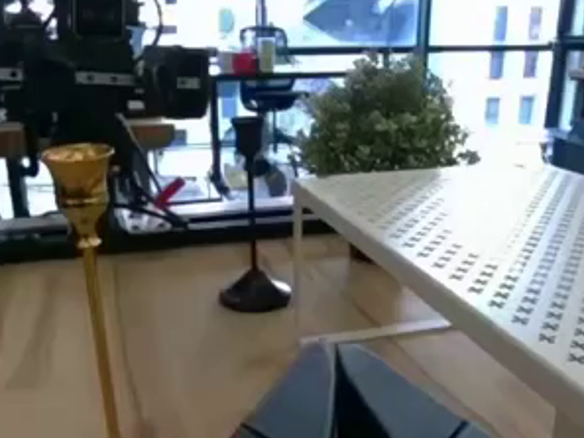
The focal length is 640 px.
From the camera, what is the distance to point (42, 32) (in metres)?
0.514

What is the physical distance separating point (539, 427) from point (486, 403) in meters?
0.038

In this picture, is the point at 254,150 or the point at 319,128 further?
the point at 319,128

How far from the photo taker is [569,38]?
3660 millimetres

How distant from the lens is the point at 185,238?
0.735m

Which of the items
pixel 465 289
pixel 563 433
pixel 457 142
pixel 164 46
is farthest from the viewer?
pixel 457 142

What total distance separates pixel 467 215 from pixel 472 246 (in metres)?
0.062

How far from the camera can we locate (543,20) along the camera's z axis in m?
3.871

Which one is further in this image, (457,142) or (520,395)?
(457,142)

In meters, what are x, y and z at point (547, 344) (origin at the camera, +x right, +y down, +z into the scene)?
(0.091, 0.045, 0.226)

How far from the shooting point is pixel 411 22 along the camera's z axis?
148.29 inches

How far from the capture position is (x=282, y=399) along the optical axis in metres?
0.081

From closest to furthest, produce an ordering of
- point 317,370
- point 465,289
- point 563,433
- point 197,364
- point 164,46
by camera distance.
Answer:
point 317,370 < point 563,433 < point 465,289 < point 197,364 < point 164,46

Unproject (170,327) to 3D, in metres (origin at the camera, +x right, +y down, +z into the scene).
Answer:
(-0.104, 0.092, 0.539)

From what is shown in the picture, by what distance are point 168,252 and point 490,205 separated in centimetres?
40.6

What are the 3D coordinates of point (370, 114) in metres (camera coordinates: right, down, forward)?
(0.073, -0.097, 0.617)

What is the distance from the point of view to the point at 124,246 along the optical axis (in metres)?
0.711

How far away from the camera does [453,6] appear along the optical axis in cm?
378.4

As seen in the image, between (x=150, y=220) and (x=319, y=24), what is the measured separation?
3138 millimetres

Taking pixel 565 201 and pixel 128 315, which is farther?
pixel 128 315

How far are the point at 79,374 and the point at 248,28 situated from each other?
3320 millimetres

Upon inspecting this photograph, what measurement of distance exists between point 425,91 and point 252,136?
18.3cm

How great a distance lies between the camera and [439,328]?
0.540m
